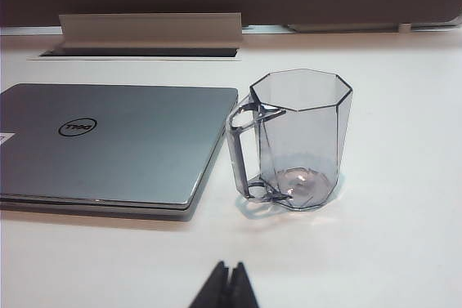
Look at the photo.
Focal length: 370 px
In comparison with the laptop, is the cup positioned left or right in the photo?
Right.
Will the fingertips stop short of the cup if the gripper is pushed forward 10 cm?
Yep.
